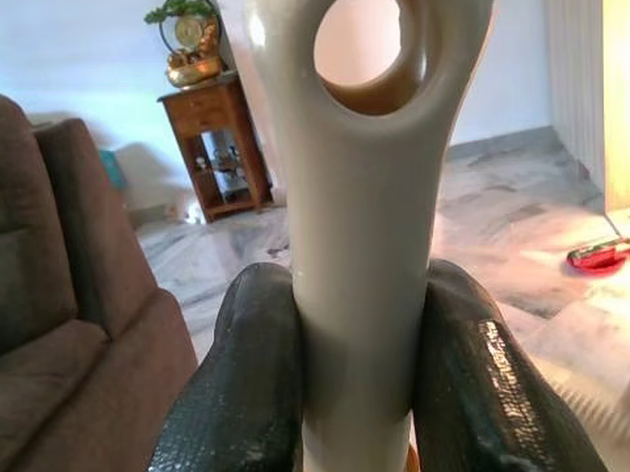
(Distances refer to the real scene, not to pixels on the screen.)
[request] Kindly provide the distance between point <452, 331> and point <256, 329>. Tell me briefly.
[reply] Close to 2.8 centimeters.
[request] how far between point <4, 344> and point <358, 279>
Tell me briefly.
[reply] 89.3 centimeters or so.
[request] Range to point <19, 126>? Tell me briefly.
[reply] Depth: 85.5 centimeters.
[request] What's the front-to-back distance from point <452, 331> to point <4, 344>, relative to the camera? Tell me briefly.
[reply] About 73.1 centimeters further away.
[request] depth from camera for point <256, 329>
Tell me briefly.
[reply] About 7.4 centimeters from the camera.
[request] So how far away from us is point <504, 353> in this picture? Tell me briefly.
[reply] 7.0 centimeters, roughly.
[request] What's the camera's distance to point <358, 279>? Tell me briefly.
[reply] 7.3 centimeters or so.
[request] camera to point <230, 312> distance pls
Answer in a sentence.
[reply] It's about 8.6 centimeters away.
